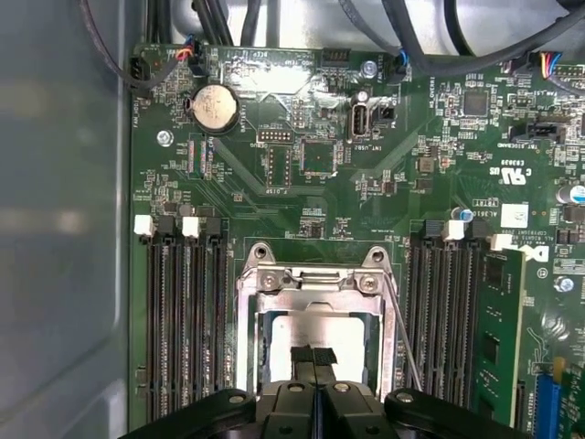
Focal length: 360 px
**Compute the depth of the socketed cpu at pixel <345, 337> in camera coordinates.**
0.169 meters.

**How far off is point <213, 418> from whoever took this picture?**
0.097 meters.

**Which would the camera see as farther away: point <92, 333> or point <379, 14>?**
Point <379, 14>.

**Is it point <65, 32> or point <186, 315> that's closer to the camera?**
Point <65, 32>.

